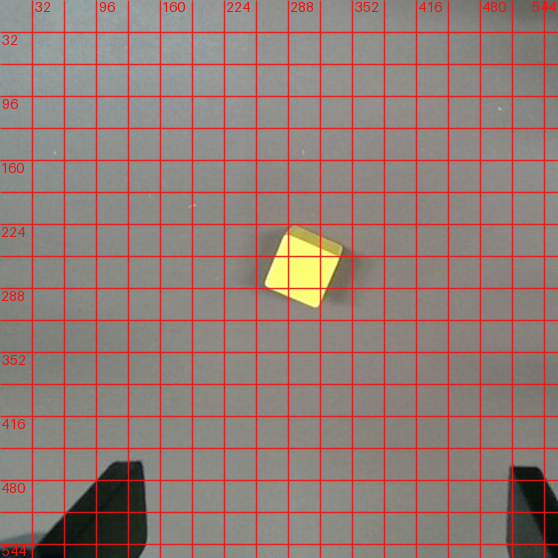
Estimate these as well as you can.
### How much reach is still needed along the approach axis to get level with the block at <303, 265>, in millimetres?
356mm ahead.

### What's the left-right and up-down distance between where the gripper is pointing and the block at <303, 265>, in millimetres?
Move the gripper 44mm left and 11mm up.

